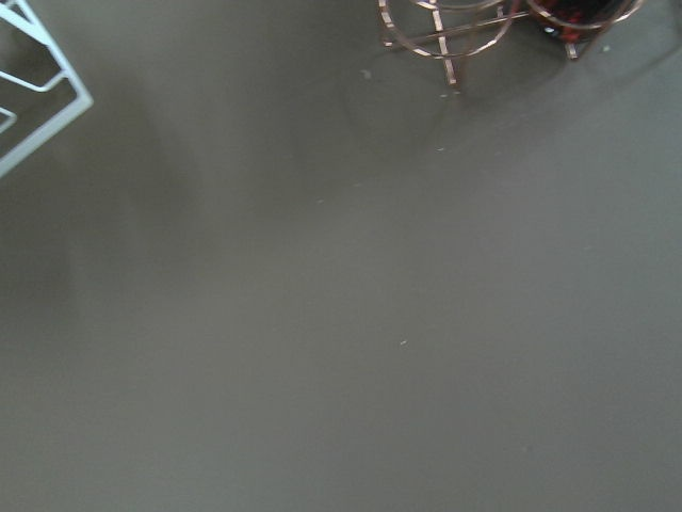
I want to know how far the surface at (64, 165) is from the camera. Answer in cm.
I'd say 41.7cm.
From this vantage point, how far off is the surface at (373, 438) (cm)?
About 38.4cm from the camera.
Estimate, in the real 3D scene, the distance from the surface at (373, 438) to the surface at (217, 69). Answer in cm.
The distance is about 32.0cm.
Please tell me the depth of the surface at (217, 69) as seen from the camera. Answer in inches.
16.0in from the camera.
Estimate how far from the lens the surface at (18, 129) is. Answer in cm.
About 42.1cm from the camera.
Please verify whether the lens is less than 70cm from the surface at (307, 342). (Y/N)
Y.
